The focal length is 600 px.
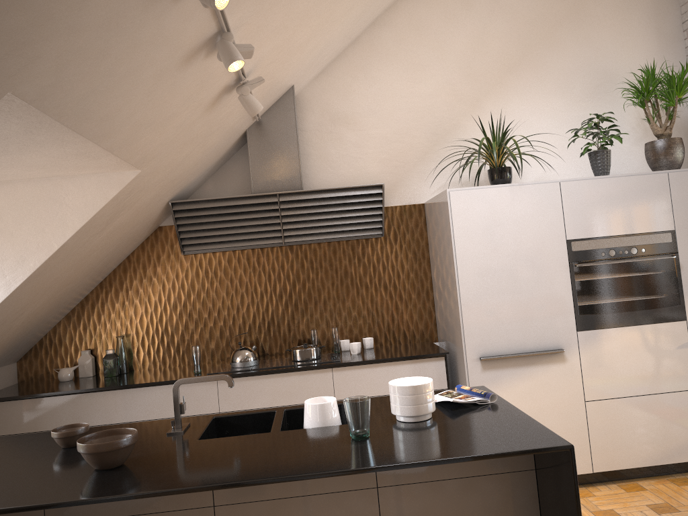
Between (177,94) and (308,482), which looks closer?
(308,482)

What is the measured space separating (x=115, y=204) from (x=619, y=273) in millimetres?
3181

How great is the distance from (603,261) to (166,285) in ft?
10.2

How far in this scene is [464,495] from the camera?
7.28 ft

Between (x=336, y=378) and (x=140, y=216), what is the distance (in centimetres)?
169

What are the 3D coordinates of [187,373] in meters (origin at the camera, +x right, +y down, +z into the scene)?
(-1.08, 0.97, 4.08)

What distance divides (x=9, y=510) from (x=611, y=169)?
14.9 ft

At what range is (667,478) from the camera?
12.7ft

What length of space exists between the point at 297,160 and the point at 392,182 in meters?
0.80

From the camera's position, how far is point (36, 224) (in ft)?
10.7

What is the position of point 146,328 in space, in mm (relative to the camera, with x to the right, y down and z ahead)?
(-1491, 720, 4485)

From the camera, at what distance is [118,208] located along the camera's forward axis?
3508 millimetres

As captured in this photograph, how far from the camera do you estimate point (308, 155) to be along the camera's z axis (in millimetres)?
4637

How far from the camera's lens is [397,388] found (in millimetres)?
2362

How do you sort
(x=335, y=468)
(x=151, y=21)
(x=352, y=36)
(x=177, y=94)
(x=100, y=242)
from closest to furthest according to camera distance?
(x=335, y=468), (x=151, y=21), (x=177, y=94), (x=100, y=242), (x=352, y=36)

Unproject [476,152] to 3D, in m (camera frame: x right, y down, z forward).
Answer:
(0.99, -0.61, 4.47)

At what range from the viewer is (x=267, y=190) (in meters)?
4.30

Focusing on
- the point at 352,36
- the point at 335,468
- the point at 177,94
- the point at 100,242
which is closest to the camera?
the point at 335,468

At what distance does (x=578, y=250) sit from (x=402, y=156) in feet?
4.96

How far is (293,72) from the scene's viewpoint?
13.5ft

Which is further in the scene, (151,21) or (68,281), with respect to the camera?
(68,281)

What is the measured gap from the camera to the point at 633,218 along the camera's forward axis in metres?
3.93

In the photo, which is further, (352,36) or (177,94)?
(352,36)
